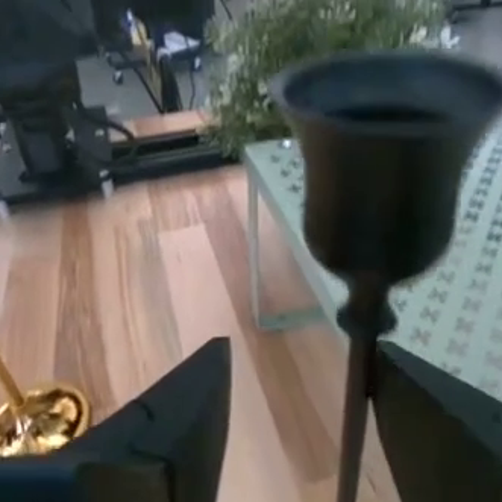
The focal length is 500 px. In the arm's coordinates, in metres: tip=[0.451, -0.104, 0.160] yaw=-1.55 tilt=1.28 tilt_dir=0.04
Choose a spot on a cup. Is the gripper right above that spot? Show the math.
Cup: pixel (390, 144)
Going straight down, the gripper lands at: (302, 358)
Offset right in the image ≈ 0.011 m
Offset up in the image ≈ -0.009 m, after correcting for the viewing angle (in raw pixels, the point is above the landing spot)
Image right, in the arm's axes = (cos(yaw), sin(yaw)) = (cos(-1.55), sin(-1.55)) = (0.021, -1.000)
Image up, in the arm's axes = (-sin(yaw), cos(yaw)) = (1.000, 0.021)
Move = offset right * image right + offset up * image up = 0.011 * (0.021, -1.000) + (-0.009) * (1.000, 0.021) = (-0.009, -0.011) m
New position = tip + move = (0.451, -0.104) + (-0.009, -0.011) = (0.442, -0.115) m
Length of the move = sqrt((-0.009)^2 + (-0.011)^2) = 0.014 m
Lined up (within 0.02 m)? 0.014 < 0.02, so yes
